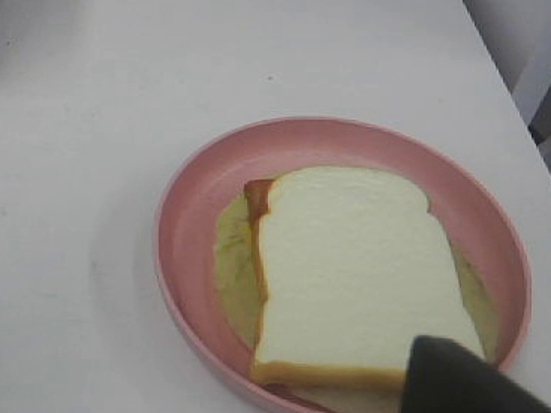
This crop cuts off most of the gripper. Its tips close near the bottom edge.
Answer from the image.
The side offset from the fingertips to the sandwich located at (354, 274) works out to 8.9 cm to the right.
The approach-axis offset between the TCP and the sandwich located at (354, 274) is 23.7 cm.
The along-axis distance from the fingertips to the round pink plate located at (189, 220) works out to 31.2 cm.
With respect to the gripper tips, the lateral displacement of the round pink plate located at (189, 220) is 0.8 cm to the right.
